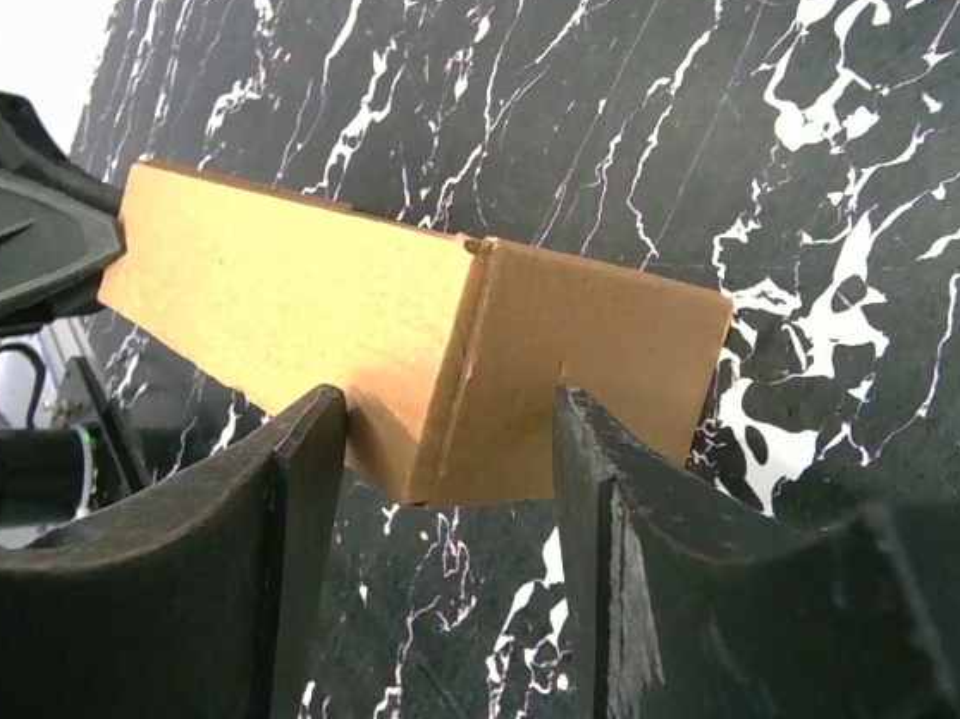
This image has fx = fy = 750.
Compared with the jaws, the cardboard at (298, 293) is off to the left.
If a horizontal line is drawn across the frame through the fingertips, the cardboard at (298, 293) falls above it.
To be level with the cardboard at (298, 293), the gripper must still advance 33 mm.
